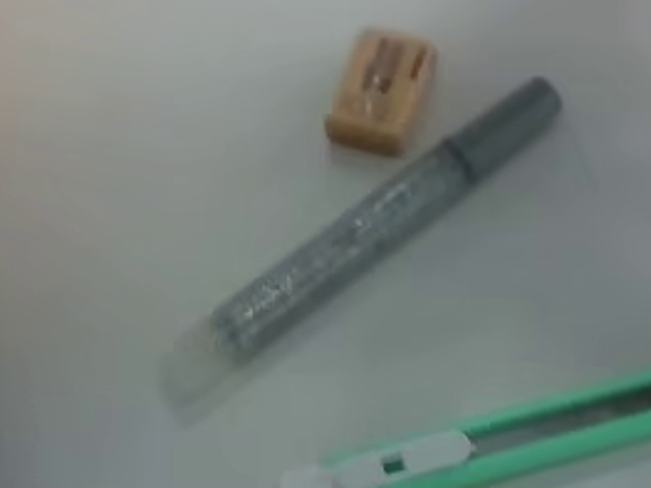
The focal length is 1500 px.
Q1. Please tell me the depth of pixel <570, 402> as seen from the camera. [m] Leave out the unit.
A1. 0.38

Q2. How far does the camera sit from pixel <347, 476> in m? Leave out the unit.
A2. 0.37

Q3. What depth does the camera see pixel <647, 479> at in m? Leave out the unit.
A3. 0.38

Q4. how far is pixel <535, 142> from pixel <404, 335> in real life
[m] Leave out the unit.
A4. 0.07

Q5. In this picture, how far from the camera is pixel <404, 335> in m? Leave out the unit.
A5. 0.40

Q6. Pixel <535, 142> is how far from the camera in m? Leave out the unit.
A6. 0.43

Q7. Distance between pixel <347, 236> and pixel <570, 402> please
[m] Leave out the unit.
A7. 0.07

